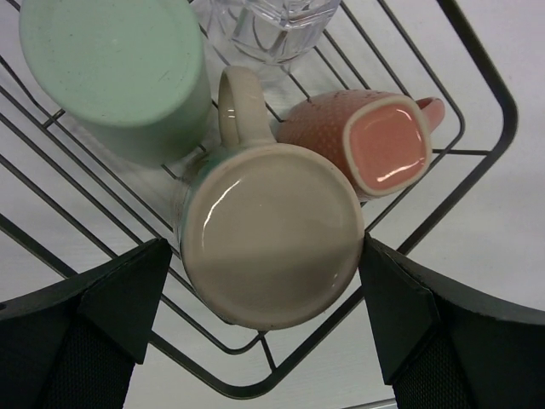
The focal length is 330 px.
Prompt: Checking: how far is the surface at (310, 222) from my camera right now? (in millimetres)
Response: ~131 mm.

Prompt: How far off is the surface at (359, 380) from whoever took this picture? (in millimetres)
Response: ~338 mm.

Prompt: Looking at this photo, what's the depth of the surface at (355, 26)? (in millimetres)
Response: ~285 mm.

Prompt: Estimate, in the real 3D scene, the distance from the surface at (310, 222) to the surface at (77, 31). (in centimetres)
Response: ~10.5 cm.

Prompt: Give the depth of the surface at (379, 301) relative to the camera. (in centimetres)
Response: ~11.8 cm.

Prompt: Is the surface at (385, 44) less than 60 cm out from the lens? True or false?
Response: True.

